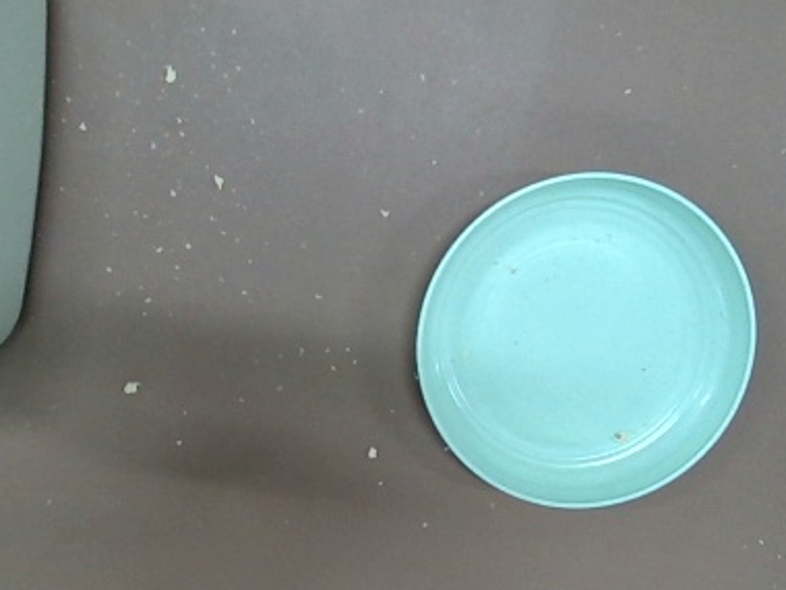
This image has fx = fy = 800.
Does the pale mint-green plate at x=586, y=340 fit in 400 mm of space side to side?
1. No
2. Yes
2
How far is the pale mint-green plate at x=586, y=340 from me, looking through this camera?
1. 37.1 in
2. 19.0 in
2
